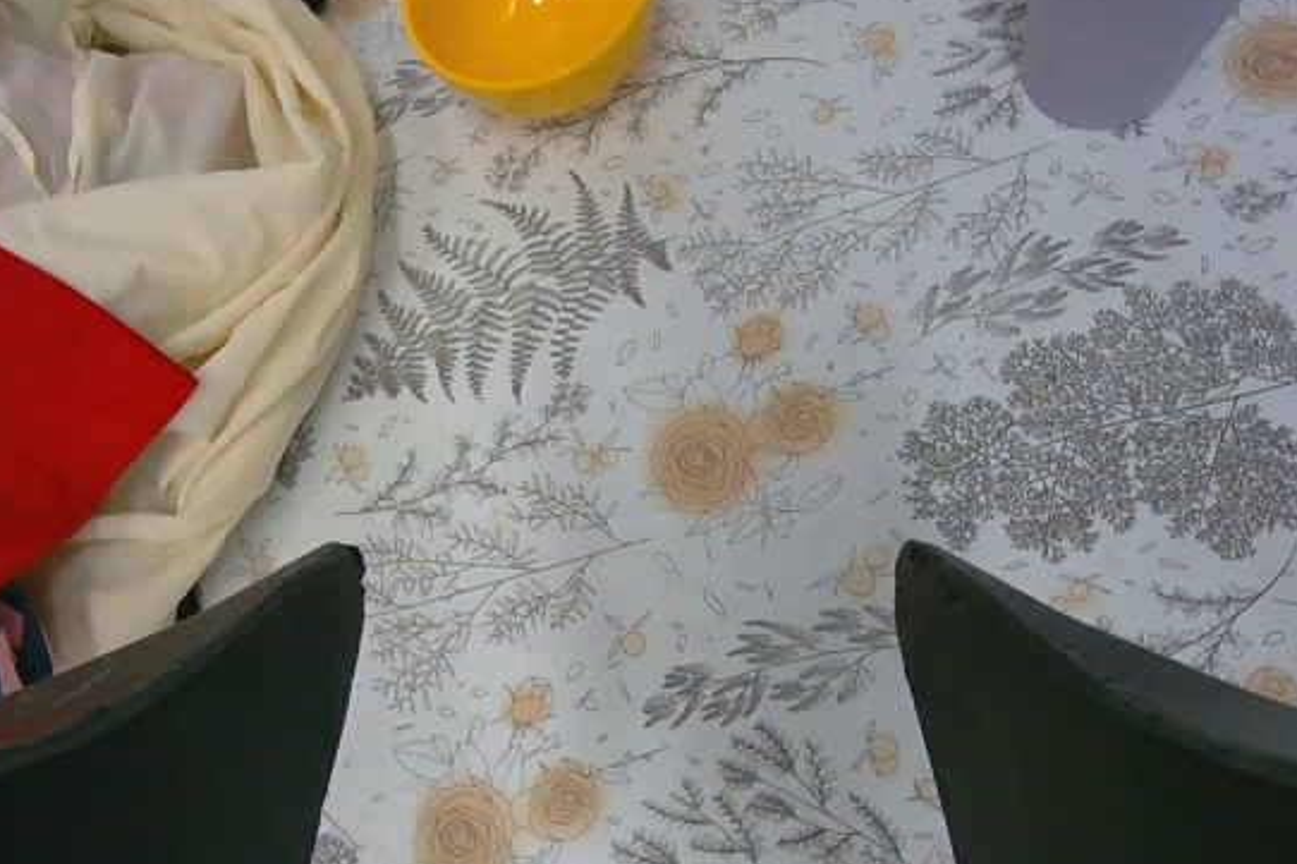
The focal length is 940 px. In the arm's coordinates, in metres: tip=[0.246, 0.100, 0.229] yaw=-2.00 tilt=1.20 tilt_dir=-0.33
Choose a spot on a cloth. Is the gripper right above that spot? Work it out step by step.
Cloth: pixel (187, 173)
Going straight down, the gripper lands at: (782, 677)
Error right in the picture ≈ -0.213 m
Error up in the picture ≈ 0.194 m
Picture right, in the arm's axes = (cos(yaw), sin(yaw)) = (cos(-2.00), sin(-2.00)) = (-0.416, -0.909)
Picture up, in the arm's axes = (-sin(yaw), cos(yaw)) = (0.909, -0.416)
Move = error right * picture right + error up * picture up = -0.213 * (-0.416, -0.909) + 0.194 * (0.909, -0.416) = (0.265, 0.113) m
Target = tip + move = (0.246, 0.100) + (0.265, 0.113) = (0.511, 0.213) m
Distance to move = sqrt(0.265^2 + 0.113^2) = 0.288 m
Lined up (within 0.02 m)? 0.288 >= 0.02, so no
